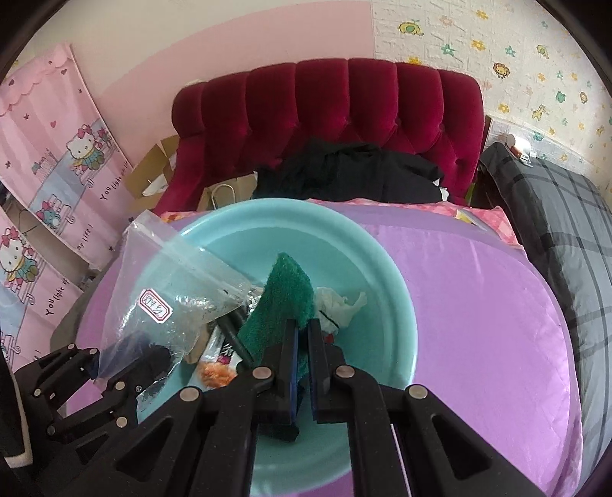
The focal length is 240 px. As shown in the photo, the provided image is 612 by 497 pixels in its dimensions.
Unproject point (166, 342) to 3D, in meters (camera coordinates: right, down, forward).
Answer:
(-0.098, 0.056, 0.142)

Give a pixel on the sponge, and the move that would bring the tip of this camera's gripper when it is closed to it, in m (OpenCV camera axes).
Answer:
(285,302), offset (-0.011, -0.014, 0.011)

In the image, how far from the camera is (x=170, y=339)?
14.3cm

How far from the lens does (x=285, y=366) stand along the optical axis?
8.4 centimetres

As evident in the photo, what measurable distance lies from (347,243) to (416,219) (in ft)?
0.553

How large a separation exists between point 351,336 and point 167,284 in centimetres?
17.3

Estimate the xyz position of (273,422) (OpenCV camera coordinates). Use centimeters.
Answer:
(-1.0, 5.4, 6.7)

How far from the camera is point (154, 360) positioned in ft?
0.407

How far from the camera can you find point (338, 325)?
0.738ft

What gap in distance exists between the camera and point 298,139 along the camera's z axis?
770mm

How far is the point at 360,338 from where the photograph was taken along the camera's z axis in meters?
0.214

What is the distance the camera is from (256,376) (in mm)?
76

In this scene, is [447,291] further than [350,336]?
Yes

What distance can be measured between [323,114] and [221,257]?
0.693 metres

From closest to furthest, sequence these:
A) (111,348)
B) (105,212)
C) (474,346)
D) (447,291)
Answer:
(111,348) < (474,346) < (447,291) < (105,212)

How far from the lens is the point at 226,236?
0.252 meters

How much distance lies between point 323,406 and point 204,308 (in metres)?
0.123
